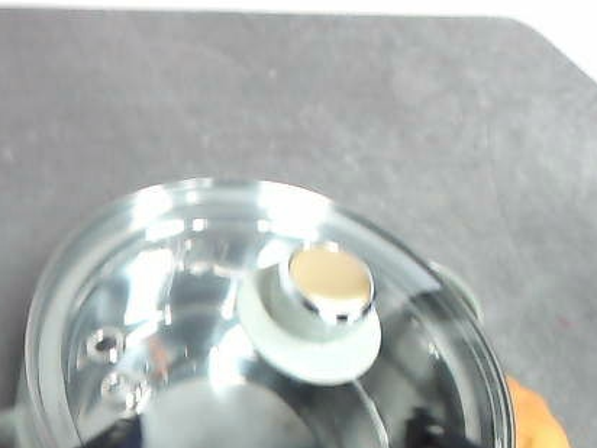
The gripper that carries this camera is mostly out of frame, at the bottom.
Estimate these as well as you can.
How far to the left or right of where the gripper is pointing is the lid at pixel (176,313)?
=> 6.1 centimeters to the left
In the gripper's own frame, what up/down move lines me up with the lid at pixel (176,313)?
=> 7.7 centimeters down
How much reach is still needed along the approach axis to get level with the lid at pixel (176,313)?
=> 25.7 centimeters
